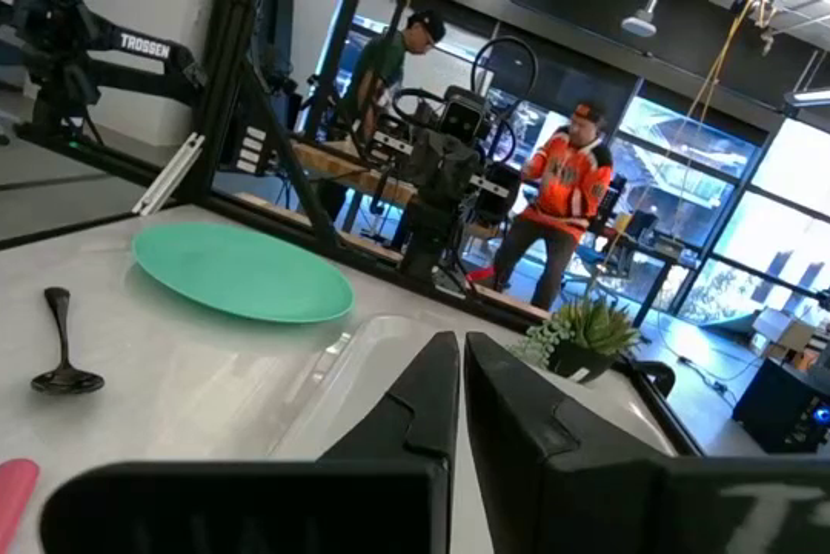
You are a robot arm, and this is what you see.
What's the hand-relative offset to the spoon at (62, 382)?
left 244mm; down 119mm; forward 176mm
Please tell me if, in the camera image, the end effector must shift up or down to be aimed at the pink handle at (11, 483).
down
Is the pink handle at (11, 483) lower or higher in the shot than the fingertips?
lower
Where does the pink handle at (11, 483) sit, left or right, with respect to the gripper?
left
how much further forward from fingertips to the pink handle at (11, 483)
about 94mm
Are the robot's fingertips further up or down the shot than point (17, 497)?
up
